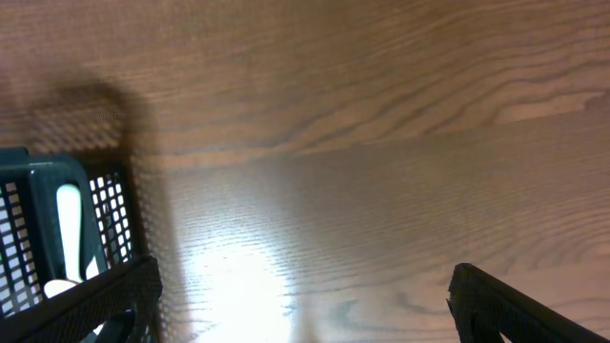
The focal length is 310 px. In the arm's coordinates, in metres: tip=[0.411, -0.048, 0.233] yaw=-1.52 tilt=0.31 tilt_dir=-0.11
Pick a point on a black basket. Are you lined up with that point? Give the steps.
Black basket: at (32, 174)
Spot straight below the gripper: (291, 174)
Offset right in the picture ≈ -0.270 m
Offset up in the picture ≈ 0.000 m
Picture right, in the arm's axes = (cos(yaw), sin(yaw)) = (cos(-1.52), sin(-1.52)) = (0.051, -0.999)
Picture up, in the arm's axes = (-sin(yaw), cos(yaw)) = (0.999, 0.051)
Move = offset right × picture right + offset up × picture up = -0.270 × (0.051, -0.999) + 0.000 × (0.999, 0.051) = (-0.014, 0.270) m
Target = tip + move = (0.411, -0.048) + (-0.014, 0.270) = (0.397, 0.222) m
Distance to move = √((-0.014)² + 0.270²) = 0.270 m
Lined up (within 0.02 m)? 0.270 ≥ 0.02, so no
